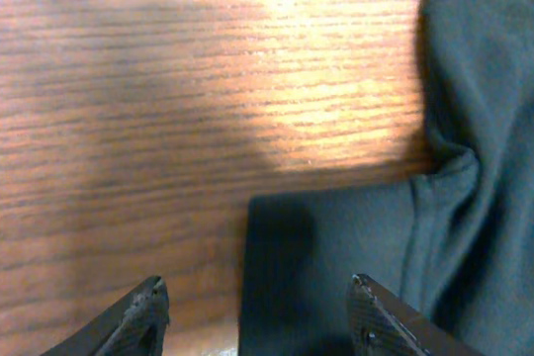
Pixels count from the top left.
**Should the TCP slide left or right to align with the black fabric located at (457, 235)?**
right

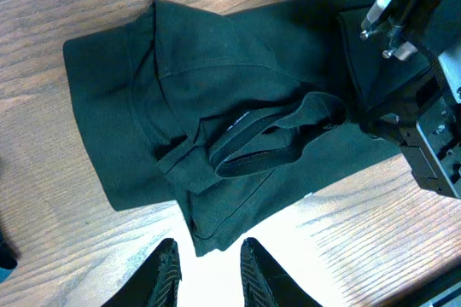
**Should the TCP slide left or right to align with the dark fabric located at (192, 77)?**
left

